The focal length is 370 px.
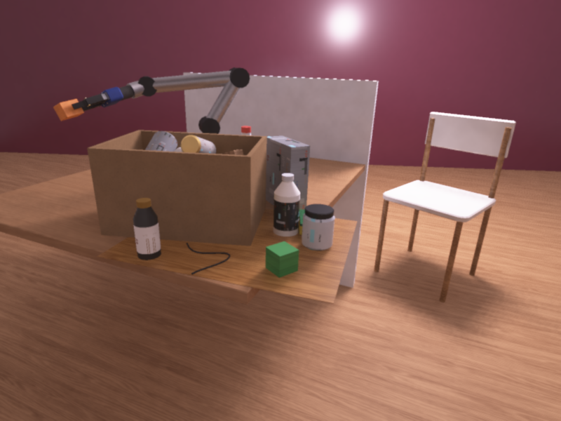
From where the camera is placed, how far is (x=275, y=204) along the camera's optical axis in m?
0.943

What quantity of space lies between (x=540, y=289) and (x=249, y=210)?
1.873 m

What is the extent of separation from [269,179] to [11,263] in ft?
5.768

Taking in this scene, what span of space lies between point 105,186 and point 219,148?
1.092 ft

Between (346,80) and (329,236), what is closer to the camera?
(329,236)

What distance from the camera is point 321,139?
1.743 meters

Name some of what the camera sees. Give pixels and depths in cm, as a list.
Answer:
- box (287, 161): 104.2 cm
- block (282, 259): 75.8 cm
- bottle (146, 231): 79.8 cm

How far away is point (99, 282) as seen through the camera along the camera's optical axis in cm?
191.1

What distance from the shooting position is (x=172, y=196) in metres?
0.874

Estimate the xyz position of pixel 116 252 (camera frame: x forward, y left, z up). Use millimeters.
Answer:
(848, 374, -97)

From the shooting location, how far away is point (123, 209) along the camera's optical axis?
0.900 metres

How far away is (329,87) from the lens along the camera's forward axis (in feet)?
5.417

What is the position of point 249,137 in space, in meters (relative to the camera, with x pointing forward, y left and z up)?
(1.056, 0.089, 0.209)

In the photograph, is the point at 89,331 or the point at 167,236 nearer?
the point at 167,236

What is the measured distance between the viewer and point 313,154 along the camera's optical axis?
1.783m

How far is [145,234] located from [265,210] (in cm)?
41.1

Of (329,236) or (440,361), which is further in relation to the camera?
(440,361)

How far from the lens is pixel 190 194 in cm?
86.8
